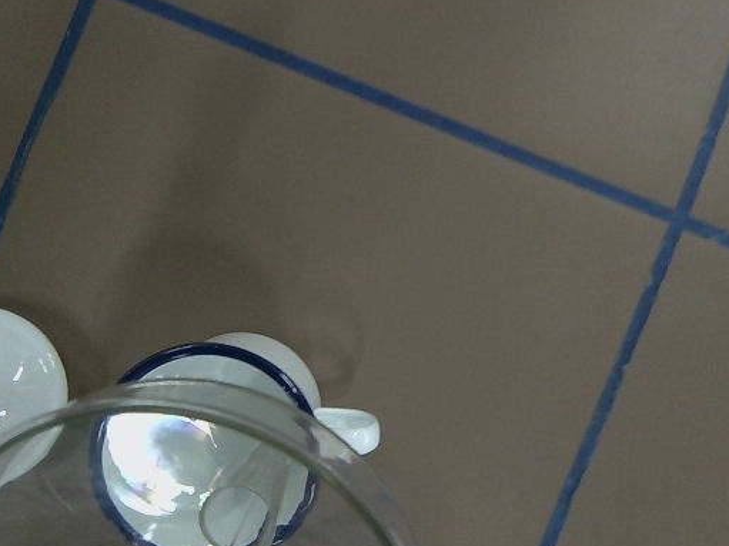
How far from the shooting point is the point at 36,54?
418 millimetres

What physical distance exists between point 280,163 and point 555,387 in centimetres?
22.7

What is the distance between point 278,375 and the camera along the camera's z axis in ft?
1.073

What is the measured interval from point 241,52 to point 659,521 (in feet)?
1.322

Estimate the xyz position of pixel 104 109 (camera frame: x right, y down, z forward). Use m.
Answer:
(-0.164, -0.104, 0.419)

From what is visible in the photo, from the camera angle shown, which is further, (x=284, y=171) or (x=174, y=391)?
(x=284, y=171)

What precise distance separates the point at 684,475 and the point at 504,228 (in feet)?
0.649

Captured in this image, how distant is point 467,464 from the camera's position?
0.427 m

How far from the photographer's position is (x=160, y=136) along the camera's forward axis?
0.419m

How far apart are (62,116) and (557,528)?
411mm

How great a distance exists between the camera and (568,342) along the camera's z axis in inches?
16.68

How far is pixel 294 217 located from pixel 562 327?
0.608 feet

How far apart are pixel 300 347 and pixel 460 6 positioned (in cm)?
23.9

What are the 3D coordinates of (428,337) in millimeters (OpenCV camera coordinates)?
(41, 41, 424)

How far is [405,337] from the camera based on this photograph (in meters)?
0.424

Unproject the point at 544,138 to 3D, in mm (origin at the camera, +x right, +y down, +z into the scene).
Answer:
(114, -85, 418)

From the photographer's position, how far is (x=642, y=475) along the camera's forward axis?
0.426 meters

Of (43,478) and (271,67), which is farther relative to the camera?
(271,67)

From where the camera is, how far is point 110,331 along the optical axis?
425mm

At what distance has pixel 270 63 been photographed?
1.370 feet

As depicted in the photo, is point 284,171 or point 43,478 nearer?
point 43,478
